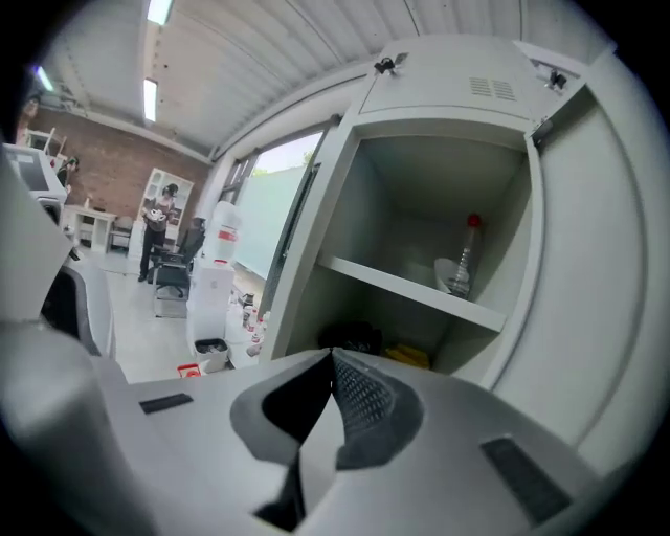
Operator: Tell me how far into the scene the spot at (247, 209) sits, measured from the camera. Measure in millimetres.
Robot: That's 1950 millimetres.
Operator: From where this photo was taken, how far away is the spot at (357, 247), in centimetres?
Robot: 34.5 centimetres or so.
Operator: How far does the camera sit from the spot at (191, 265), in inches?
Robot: I'd say 55.8 inches.
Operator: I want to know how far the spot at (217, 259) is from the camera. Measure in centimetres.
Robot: The depth is 104.1 centimetres.
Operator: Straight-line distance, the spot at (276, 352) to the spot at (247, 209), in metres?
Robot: I get 2.264 metres.
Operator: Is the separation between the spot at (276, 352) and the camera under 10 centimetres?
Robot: no
